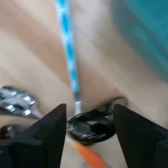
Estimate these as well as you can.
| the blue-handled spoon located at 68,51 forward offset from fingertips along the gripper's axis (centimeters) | 10.2 |
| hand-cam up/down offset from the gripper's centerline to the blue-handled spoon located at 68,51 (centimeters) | 2.8 up |
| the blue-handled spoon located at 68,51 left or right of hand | left |
